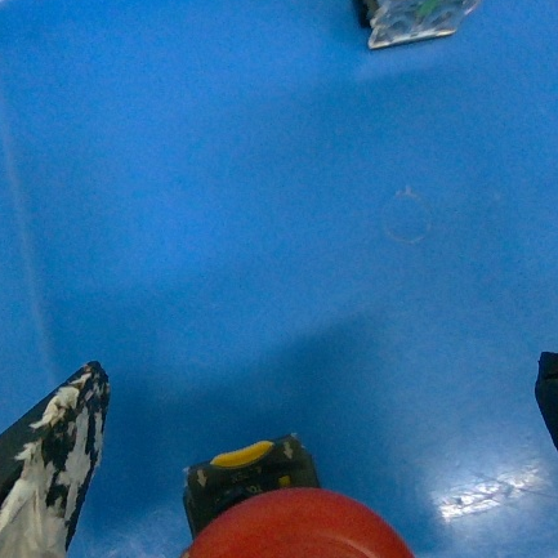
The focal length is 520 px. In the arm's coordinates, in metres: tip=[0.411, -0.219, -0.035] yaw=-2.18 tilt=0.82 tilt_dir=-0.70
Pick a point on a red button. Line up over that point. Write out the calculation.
Red button: at (304, 530)
Spot straight below the gripper: (297, 394)
Error right in the image ≈ -0.007 m
Error up in the image ≈ -0.021 m
Image right, in the arm's axes = (cos(yaw), sin(yaw)) = (cos(-2.18), sin(-2.18)) = (-0.572, -0.820)
Image up, in the arm's axes = (-sin(yaw), cos(yaw)) = (0.820, -0.572)
Move = error right × image right + error up × image up = -0.007 × (-0.572, -0.820) + (-0.021) × (0.820, -0.572) = (-0.013, 0.018) m
Goal = tip + move = (0.411, -0.219) + (-0.013, 0.018) = (0.398, -0.201) m
Distance to move = √((-0.013)² + 0.018²) = 0.022 m
Lined up before moving (within 0.02 m)? 0.022 ≥ 0.02, so no
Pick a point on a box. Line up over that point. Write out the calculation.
Box: at (179, 196)
Spot straight below the gripper: (297, 394)
Error right in the image ≈ -0.033 m
Error up in the image ≈ 0.058 m
Image right, in the arm's axes = (cos(yaw), sin(yaw)) = (cos(-2.18), sin(-2.18)) = (-0.572, -0.820)
Image up, in the arm's axes = (-sin(yaw), cos(yaw)) = (0.820, -0.572)
Move = error right × image right + error up × image up = -0.033 × (-0.572, -0.820) + 0.058 × (0.820, -0.572) = (0.066, -0.006) m
Goal = tip + move = (0.411, -0.219) + (0.066, -0.006) = (0.477, -0.225) m
Distance to move = √(0.066² + (-0.006)²) = 0.066 m
Lined up before moving (within 0.02 m)? 0.066 ≥ 0.02, so no
